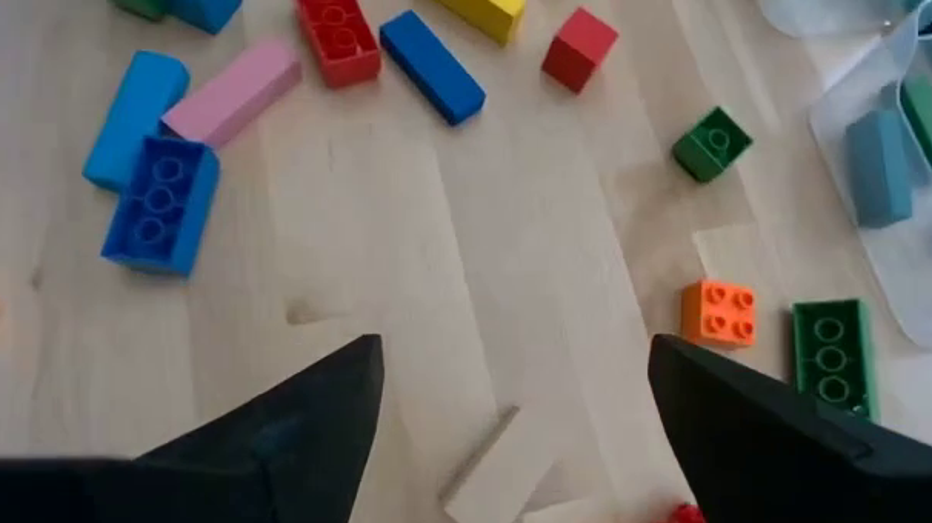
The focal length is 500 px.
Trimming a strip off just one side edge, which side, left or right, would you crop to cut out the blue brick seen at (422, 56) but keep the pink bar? right
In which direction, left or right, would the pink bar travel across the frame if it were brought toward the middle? right
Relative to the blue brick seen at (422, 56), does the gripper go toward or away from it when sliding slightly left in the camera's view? toward
